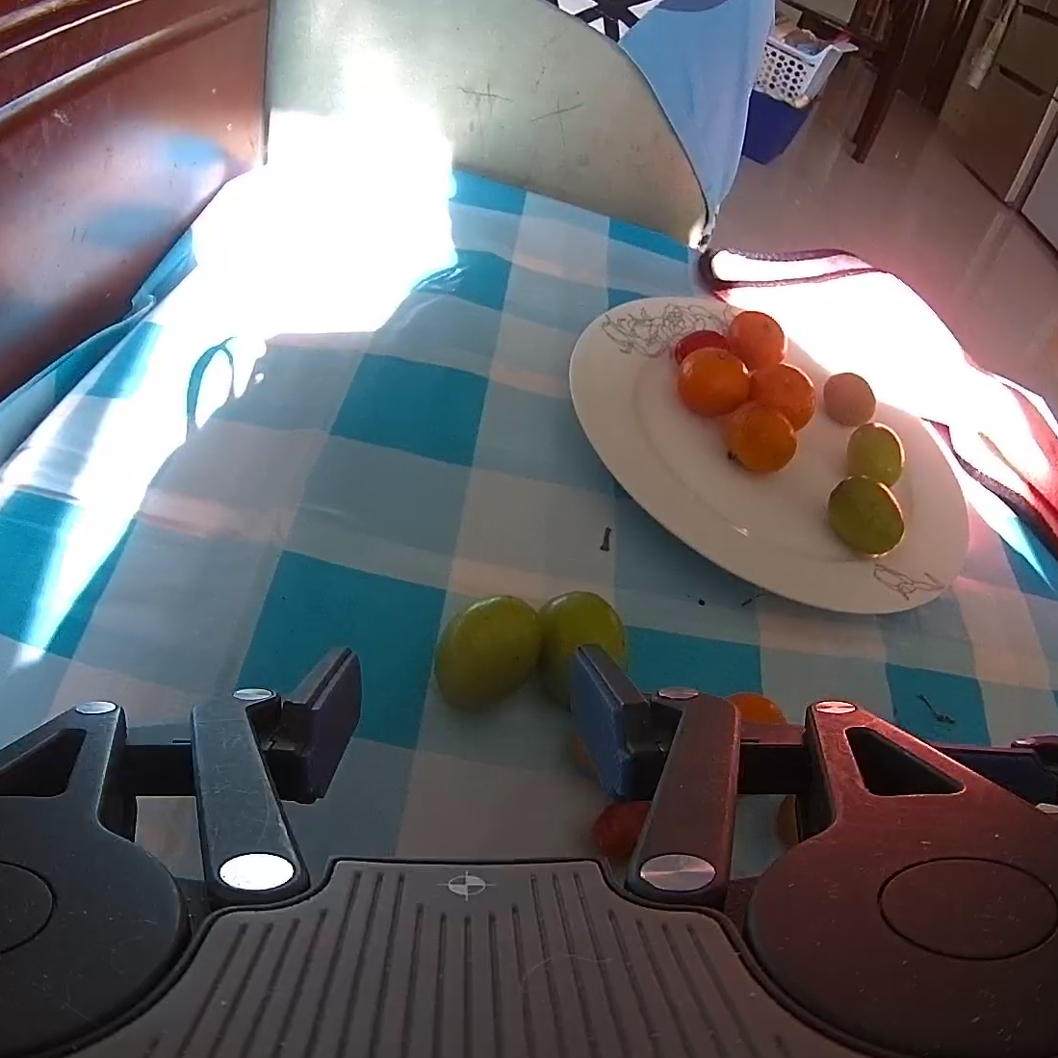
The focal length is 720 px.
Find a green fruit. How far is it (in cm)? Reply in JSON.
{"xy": [577, 617], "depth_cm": 20.5}
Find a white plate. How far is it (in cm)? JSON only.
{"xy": [764, 530], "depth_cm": 26.6}
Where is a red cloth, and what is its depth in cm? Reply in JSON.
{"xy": [850, 313], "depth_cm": 38.8}
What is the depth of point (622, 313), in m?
0.342
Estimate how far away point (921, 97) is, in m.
3.191
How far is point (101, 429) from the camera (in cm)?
25.8
